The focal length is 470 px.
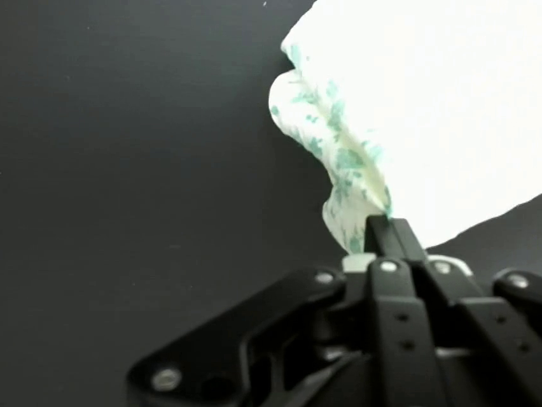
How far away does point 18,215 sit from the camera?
0.383 metres

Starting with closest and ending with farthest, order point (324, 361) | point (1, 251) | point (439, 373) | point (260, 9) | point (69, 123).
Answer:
1. point (439, 373)
2. point (324, 361)
3. point (260, 9)
4. point (69, 123)
5. point (1, 251)

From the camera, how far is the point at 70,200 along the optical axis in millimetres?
373

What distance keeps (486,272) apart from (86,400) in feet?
1.233

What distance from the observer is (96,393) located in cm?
44.8

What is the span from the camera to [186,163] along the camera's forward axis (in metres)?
0.348

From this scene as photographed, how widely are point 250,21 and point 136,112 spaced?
104 mm

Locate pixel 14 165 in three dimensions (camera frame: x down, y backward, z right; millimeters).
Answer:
(-29, -367, -192)

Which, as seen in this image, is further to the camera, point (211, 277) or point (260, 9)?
point (211, 277)

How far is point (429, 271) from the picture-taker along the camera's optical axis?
12.3 centimetres

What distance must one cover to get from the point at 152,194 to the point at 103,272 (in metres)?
0.086

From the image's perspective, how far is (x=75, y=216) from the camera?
37.7cm

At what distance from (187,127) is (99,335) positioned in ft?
0.686

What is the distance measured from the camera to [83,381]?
0.445 meters

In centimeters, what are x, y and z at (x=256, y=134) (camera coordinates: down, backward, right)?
(-4.9, -33.3, -1.0)

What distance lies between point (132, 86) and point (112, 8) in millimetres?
51

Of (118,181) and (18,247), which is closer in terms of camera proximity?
(118,181)

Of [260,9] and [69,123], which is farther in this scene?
[69,123]

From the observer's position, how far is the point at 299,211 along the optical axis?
0.352 meters

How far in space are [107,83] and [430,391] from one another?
0.316 m

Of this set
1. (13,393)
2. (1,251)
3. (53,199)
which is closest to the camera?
(53,199)

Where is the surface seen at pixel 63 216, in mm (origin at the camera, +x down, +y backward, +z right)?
(10, -379, -162)

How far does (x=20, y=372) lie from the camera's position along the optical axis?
1.474ft
